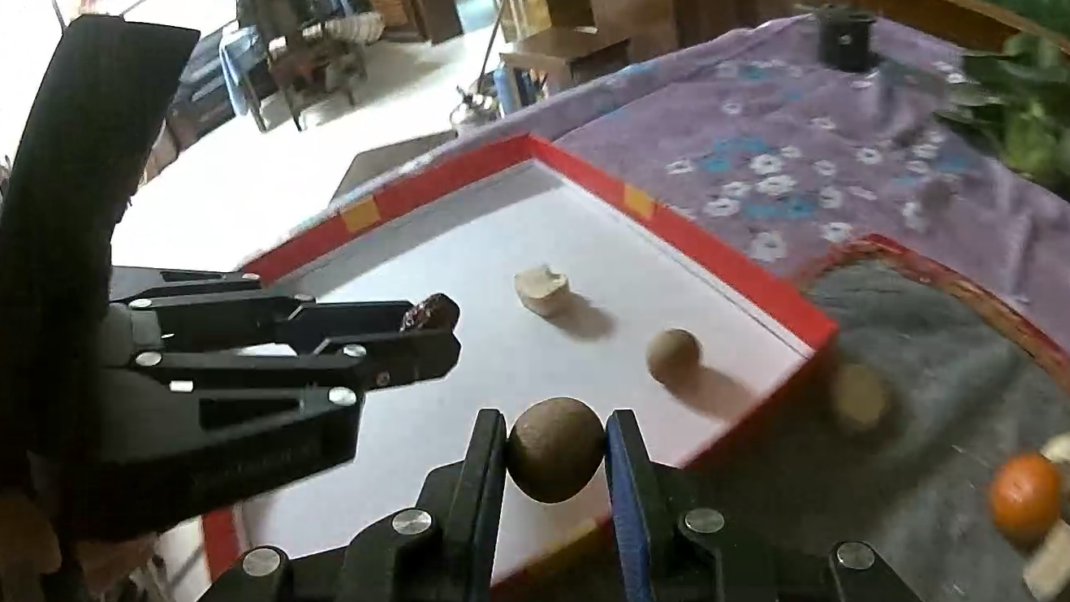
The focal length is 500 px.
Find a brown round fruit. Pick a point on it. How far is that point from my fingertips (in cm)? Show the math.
Where the fingertips would meet: at (551, 438), depth ≈ 12.9 cm
Brown round fruit: at (554, 450), depth ≈ 11.2 cm
Ahead = object depth - fingertip depth = 11.2 - 12.9 = -1.7 cm
Right of the fingertips ≈ 0.1 cm
Down from the fingertips ≈ -0.2 cm
Distance = √(ahead² + right² + down²) = √((-1.7)² + 0.1² + (-0.2)²) = 1.7 cm
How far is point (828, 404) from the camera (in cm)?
18.3
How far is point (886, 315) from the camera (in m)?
0.208
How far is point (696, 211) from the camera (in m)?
0.302
